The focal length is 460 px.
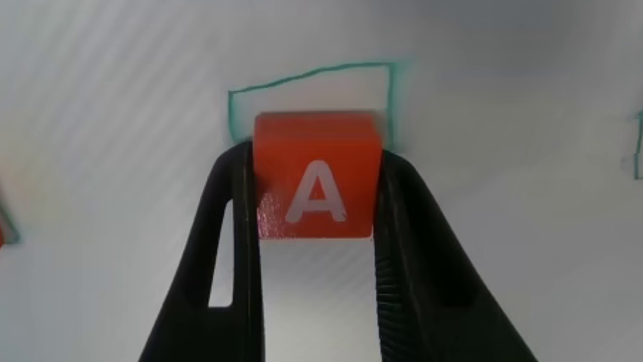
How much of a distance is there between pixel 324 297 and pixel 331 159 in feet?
0.21

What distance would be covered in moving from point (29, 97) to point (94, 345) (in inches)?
3.63

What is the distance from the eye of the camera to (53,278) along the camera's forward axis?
0.450 ft

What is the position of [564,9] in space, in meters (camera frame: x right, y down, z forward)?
(0.057, -0.041, 0.114)

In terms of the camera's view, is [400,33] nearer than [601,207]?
Yes

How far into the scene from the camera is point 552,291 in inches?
6.45

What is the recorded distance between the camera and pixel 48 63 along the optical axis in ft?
0.34

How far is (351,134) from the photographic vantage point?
0.358 ft

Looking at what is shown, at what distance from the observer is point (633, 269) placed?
6.39 inches

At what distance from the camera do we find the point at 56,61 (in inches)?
4.10

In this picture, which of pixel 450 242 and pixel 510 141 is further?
pixel 510 141

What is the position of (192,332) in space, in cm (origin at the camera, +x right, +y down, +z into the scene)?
(-2.1, 2.4, 7.1)

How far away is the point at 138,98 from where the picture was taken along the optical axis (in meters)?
0.11

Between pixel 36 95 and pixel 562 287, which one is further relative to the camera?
pixel 562 287

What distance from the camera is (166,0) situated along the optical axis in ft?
0.33

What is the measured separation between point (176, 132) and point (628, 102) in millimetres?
120

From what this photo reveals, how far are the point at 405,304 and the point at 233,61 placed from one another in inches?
2.68

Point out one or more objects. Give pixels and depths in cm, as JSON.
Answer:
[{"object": "block", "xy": [317, 189], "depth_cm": 11.1}]
